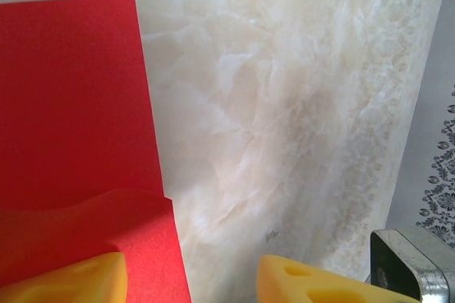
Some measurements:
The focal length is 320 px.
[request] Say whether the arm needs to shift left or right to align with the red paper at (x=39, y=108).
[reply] Left.
